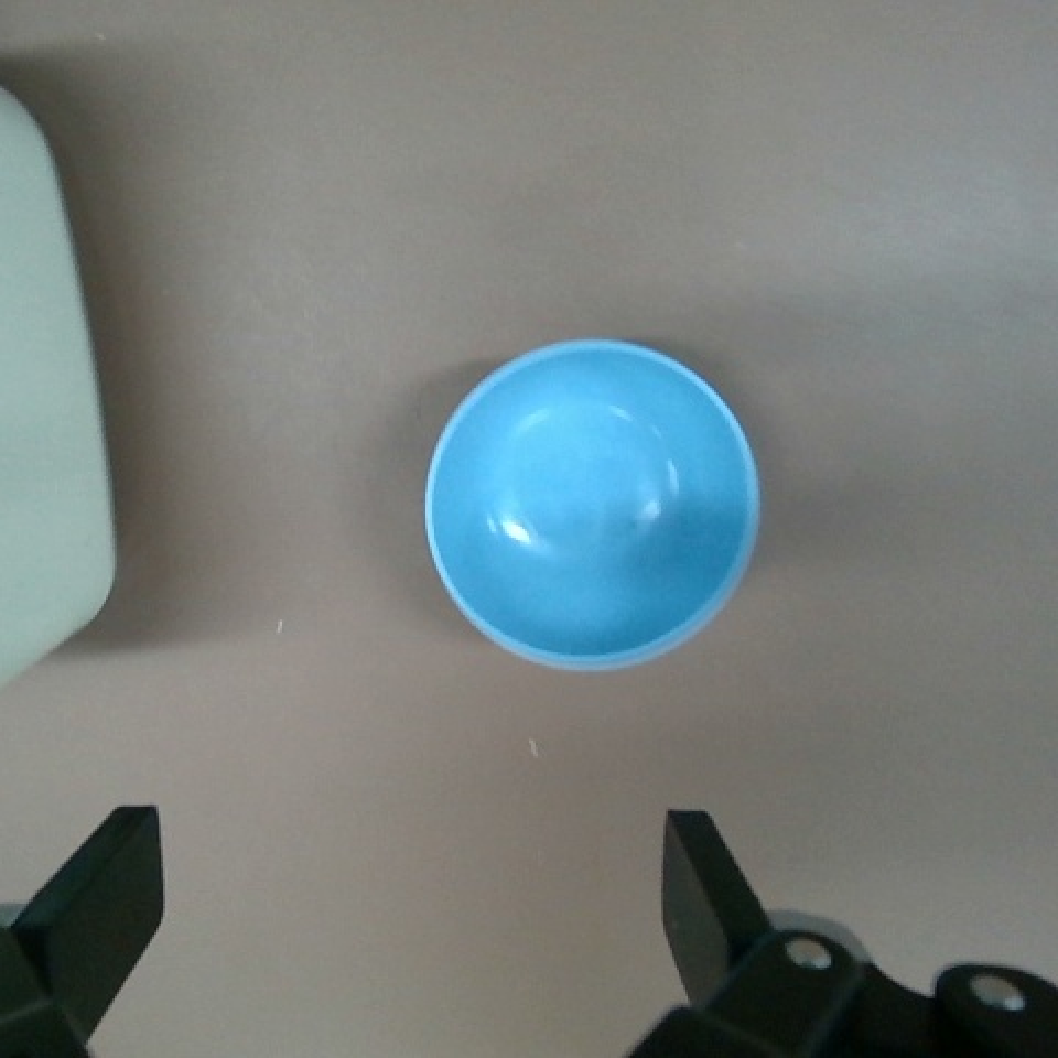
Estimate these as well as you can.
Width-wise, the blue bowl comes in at 137 millimetres.
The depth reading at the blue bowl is 380 millimetres.
